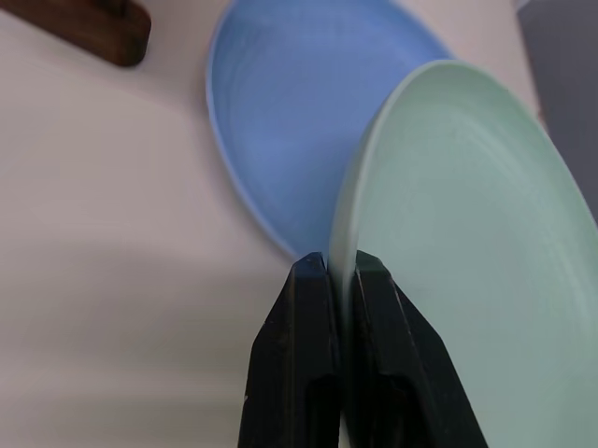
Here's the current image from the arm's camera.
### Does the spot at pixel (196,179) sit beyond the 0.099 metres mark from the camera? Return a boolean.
True

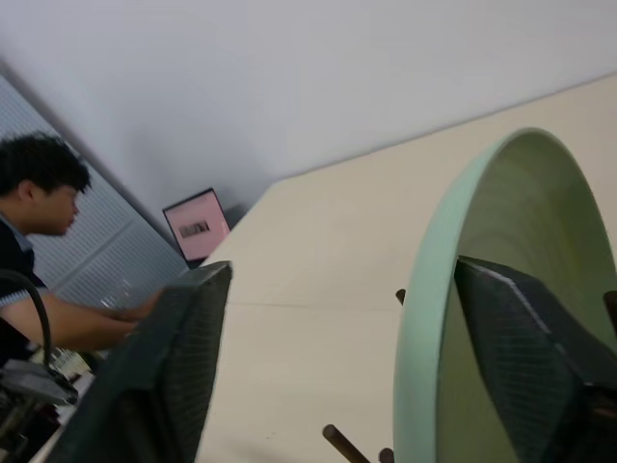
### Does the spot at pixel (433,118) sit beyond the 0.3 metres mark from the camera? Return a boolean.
True

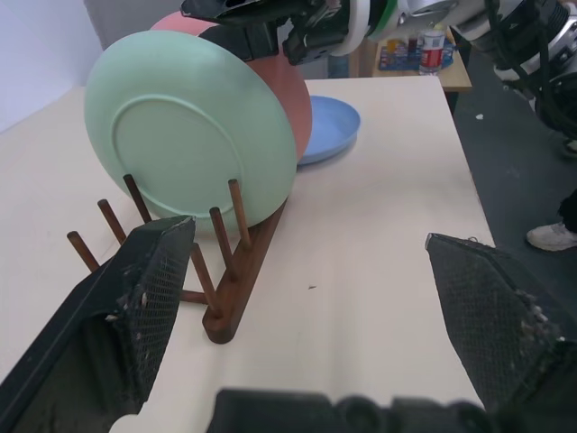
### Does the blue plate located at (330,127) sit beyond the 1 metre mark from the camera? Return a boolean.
False

